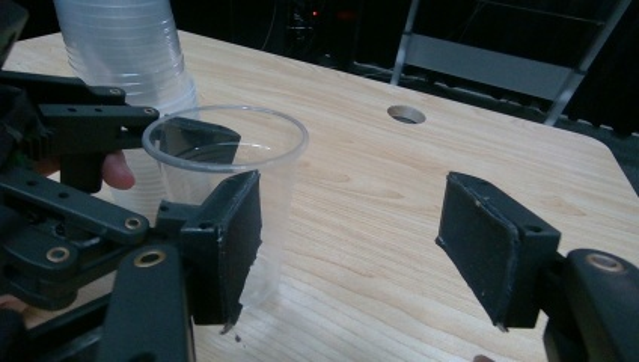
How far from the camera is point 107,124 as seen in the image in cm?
14.9

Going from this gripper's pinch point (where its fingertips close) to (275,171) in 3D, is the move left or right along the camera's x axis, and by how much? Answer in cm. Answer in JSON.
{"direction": "left", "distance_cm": 2.6}

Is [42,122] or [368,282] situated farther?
[368,282]

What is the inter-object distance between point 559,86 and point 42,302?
6.052 ft

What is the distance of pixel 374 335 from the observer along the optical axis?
19.3 centimetres

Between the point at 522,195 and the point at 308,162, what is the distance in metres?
0.210

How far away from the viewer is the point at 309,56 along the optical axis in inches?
79.74

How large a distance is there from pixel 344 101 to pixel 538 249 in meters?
0.388

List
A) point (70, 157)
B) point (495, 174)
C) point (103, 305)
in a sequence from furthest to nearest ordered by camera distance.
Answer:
point (495, 174) > point (70, 157) > point (103, 305)

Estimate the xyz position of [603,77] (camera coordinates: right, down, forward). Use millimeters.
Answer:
(1541, -557, 1762)

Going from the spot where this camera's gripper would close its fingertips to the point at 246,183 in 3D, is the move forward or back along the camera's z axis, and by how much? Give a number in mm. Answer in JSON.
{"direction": "back", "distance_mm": 19}

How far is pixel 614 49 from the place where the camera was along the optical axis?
1.681m

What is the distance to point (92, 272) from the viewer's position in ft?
0.332

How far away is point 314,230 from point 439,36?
1879mm

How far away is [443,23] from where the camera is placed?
5.760ft

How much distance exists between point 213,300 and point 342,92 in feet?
1.360

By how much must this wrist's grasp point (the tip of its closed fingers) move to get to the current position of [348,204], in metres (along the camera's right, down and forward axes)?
(0.017, 0.014, 0.167)

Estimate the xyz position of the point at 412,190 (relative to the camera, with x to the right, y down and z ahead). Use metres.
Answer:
(0.086, 0.010, 0.304)

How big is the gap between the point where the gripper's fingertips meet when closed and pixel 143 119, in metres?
0.112

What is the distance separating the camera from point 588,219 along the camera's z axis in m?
0.298

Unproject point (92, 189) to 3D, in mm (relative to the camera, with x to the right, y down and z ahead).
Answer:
(-118, 5, 170)

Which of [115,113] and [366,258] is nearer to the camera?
[115,113]

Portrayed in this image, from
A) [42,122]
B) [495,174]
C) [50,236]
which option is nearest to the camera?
[50,236]

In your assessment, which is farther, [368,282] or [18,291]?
[368,282]

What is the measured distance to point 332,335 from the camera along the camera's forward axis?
191mm

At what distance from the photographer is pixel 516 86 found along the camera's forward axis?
1526mm

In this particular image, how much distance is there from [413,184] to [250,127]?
0.612 feet
